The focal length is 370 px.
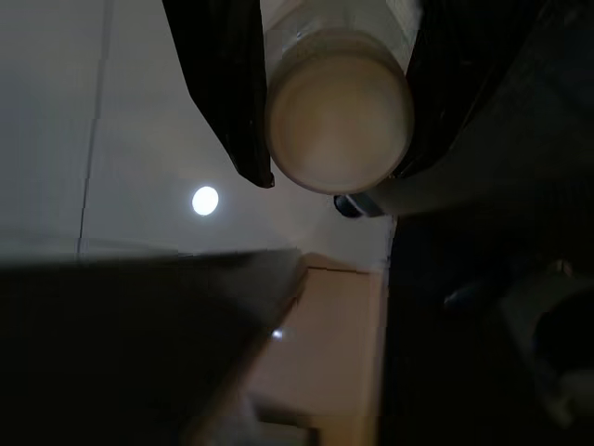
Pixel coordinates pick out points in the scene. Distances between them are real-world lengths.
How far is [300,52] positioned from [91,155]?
0.81 m

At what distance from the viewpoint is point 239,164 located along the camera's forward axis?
9.5 cm

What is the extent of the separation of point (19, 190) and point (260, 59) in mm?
944

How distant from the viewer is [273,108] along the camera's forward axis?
0.09 m

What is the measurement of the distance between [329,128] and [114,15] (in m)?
0.84

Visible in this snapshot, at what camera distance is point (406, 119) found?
86mm

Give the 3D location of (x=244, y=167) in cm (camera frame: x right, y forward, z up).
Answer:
(-1.4, 9.5, 1.6)

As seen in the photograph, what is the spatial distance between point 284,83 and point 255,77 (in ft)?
0.04

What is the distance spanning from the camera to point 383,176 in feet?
0.31

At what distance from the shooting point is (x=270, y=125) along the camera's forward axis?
89 millimetres

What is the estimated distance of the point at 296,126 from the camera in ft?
0.29

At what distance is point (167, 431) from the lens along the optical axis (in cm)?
7.5

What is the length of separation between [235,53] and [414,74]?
0.140ft

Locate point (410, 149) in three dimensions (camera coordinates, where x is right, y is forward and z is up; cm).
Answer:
(2.9, 9.3, 2.0)

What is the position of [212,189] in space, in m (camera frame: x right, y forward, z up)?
(-0.162, 0.698, 0.077)

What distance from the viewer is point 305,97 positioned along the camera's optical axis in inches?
3.35

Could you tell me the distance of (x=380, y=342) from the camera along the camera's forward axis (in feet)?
2.22
